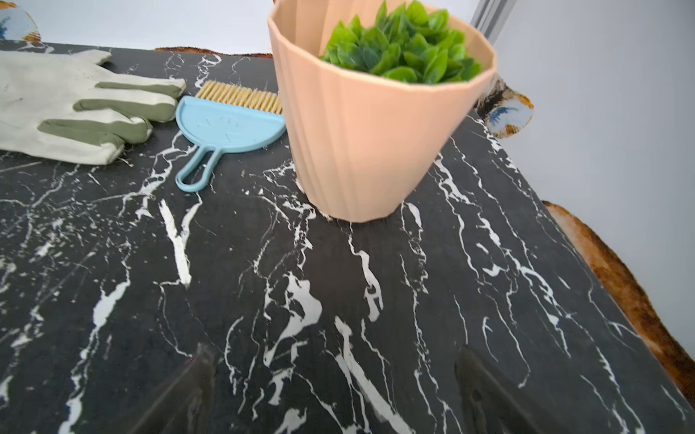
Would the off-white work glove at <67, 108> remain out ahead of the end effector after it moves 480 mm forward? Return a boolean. false
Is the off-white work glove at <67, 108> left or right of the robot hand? left
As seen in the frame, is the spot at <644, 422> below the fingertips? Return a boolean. true
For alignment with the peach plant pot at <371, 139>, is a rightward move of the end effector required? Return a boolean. true
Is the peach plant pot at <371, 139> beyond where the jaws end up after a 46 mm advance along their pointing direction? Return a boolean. true
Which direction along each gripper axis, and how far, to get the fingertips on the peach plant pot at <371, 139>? 18 mm to the right, 65 mm up, 74 mm forward
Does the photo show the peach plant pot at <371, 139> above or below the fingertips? above
